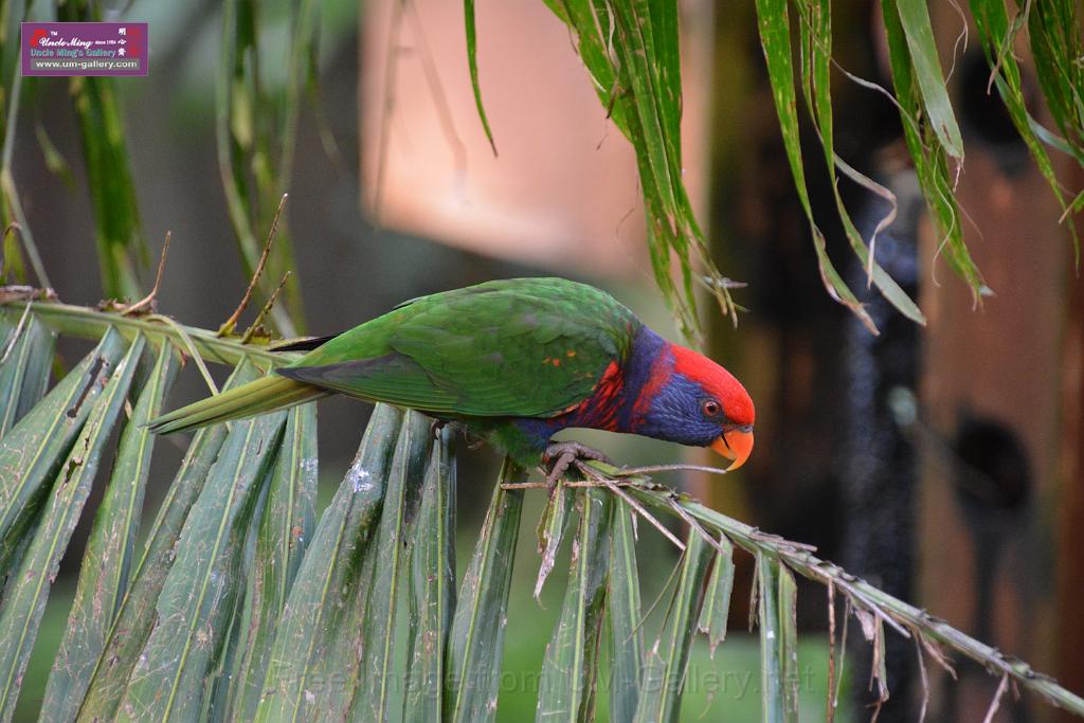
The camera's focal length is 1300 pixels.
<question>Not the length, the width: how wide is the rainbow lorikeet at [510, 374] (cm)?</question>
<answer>approximately 7.4 centimetres</answer>
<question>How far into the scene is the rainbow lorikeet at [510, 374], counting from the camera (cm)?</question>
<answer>approximately 54.8 centimetres</answer>
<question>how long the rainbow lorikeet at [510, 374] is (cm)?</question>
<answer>approximately 25.0 centimetres</answer>
